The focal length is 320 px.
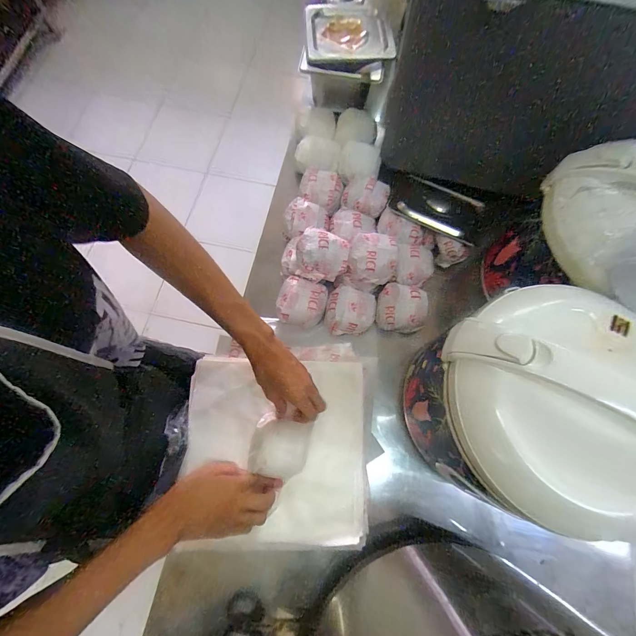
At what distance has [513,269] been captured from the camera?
51.1 cm

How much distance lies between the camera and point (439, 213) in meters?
0.571

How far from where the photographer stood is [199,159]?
1.341 m

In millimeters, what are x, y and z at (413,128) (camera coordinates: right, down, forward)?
(213, -422, 712)

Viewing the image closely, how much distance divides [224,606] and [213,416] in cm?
25.3

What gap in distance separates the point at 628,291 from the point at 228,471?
53.0cm

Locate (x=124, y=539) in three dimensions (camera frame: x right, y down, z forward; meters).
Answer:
(-0.225, 0.258, 0.373)

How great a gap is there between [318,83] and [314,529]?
0.796m

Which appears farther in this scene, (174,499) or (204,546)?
(204,546)

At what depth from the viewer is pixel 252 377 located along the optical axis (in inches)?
20.74

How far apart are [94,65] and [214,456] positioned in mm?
1485

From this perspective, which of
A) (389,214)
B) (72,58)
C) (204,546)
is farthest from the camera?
(72,58)

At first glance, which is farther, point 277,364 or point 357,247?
point 357,247

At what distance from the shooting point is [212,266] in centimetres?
40.8

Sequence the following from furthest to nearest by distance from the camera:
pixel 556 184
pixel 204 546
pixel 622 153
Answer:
pixel 204 546, pixel 556 184, pixel 622 153

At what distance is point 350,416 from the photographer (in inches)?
20.16

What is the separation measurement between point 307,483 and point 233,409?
16.1 centimetres

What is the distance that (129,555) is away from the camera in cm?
36.8

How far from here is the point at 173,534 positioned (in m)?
0.394

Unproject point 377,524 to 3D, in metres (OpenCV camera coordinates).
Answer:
(0.095, 0.332, 0.514)

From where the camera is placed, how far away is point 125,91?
47.00 inches

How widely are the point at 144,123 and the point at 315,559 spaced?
1.504 meters
